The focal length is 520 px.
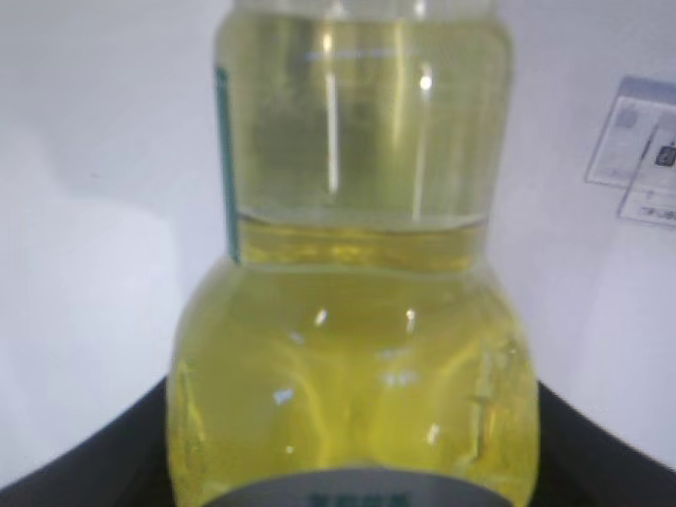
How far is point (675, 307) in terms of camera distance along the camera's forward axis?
174 millimetres

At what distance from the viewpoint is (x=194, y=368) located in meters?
0.101

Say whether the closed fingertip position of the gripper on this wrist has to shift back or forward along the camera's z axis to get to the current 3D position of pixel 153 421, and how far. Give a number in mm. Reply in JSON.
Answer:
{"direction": "back", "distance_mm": 38}

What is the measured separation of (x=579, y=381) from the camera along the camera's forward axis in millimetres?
189

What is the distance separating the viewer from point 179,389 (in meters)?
0.092

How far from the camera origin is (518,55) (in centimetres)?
14.1

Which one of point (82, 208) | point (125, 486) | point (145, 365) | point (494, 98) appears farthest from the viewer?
point (145, 365)

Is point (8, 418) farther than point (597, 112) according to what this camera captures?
Yes

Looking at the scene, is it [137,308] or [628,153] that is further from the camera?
[137,308]

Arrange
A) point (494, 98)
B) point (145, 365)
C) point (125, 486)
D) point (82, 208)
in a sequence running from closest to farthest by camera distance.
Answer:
point (125, 486), point (494, 98), point (82, 208), point (145, 365)

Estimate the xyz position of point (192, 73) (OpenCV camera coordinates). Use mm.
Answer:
(-41, -46, 148)

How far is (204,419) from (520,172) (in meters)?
0.112

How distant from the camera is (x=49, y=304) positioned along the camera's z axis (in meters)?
0.187

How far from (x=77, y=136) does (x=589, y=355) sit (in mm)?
184

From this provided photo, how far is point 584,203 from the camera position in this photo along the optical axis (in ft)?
0.522

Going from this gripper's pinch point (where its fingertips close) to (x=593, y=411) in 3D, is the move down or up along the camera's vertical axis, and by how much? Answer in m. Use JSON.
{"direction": "down", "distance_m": 0.033}

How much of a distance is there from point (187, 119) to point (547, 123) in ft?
0.343

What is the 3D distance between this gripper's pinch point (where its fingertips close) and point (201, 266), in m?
0.078

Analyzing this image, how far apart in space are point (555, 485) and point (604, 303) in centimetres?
11.8

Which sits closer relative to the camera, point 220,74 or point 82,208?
point 220,74

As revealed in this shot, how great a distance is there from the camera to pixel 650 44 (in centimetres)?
13.8

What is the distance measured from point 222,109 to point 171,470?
10.3cm

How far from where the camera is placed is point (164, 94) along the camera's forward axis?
0.151 meters

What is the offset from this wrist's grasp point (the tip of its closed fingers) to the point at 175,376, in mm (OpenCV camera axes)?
(-33, -6, -23)

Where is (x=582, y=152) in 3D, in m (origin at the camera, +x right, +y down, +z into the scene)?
(0.071, -0.024, 0.152)

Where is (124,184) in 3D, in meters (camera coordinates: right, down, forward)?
(-0.068, -0.017, 0.165)

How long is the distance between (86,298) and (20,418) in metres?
0.071
